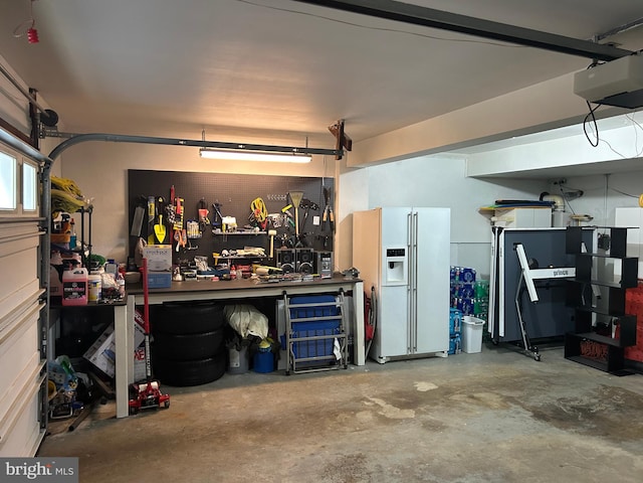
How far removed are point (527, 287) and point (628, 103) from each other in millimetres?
3656

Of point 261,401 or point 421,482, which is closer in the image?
point 421,482

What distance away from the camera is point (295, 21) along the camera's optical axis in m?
2.21

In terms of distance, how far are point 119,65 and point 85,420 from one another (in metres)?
2.82

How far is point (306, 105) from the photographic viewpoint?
12.6 feet

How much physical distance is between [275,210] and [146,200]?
60.3 inches

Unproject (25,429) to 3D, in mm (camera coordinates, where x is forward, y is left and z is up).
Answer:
(2814, 1894, -1200)

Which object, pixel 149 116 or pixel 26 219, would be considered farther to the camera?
pixel 149 116

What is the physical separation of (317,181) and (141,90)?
2753 millimetres

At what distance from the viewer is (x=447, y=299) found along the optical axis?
5488 mm

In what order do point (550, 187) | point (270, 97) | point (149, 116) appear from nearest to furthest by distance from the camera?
point (270, 97) → point (149, 116) → point (550, 187)

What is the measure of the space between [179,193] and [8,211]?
8.91 ft

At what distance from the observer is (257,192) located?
18.0 ft

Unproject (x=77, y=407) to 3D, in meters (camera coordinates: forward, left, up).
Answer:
(3.75, 2.08, -1.41)

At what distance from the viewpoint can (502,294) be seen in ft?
19.0

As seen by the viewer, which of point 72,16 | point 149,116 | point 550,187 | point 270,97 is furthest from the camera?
point 550,187

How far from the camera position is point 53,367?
12.3 ft

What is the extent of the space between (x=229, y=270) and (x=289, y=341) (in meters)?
1.13

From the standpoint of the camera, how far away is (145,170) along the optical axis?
16.6 ft

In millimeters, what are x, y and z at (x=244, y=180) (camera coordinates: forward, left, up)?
(5426, 949, 750)

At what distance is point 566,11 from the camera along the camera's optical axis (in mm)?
2096

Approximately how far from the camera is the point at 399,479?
113 inches

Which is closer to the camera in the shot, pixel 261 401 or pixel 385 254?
pixel 261 401
